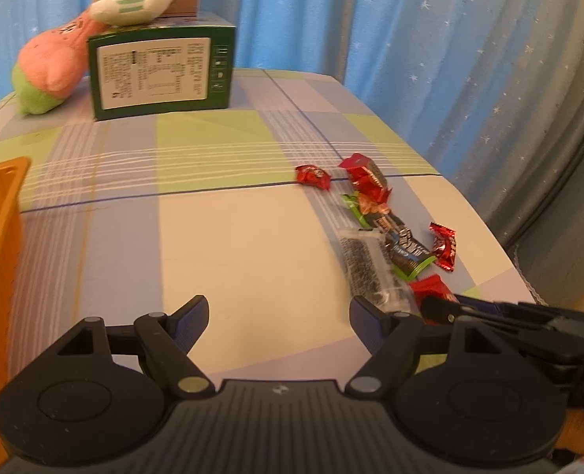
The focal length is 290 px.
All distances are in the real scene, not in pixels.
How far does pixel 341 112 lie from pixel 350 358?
1.358 ft

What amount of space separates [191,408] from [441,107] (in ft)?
3.111

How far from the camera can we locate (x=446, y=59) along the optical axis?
609 mm

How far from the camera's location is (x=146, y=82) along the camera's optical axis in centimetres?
32.3

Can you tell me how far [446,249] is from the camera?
0.897 feet

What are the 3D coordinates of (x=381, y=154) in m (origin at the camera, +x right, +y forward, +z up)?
(0.130, 0.399, 0.118)

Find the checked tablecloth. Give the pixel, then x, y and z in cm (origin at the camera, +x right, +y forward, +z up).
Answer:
[216,236], at (-6.4, 24.7, 0.0)

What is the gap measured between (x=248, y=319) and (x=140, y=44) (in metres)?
0.354

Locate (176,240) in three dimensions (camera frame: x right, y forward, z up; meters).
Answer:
(-0.097, 0.234, -0.003)

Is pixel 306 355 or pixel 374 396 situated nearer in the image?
pixel 374 396

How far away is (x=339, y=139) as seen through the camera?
39.9cm

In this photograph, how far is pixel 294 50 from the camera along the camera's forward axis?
64.5 cm

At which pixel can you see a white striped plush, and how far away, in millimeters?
(130, 0), 242 millimeters

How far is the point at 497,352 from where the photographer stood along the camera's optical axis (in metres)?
0.067

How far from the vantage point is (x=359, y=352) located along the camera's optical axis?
7.96 inches

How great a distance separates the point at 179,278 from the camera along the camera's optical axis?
0.212 m

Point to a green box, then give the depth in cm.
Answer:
[162,76], 32.6 cm

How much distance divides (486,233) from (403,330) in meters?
0.336

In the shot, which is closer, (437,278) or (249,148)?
(437,278)

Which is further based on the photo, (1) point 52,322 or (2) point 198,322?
(1) point 52,322
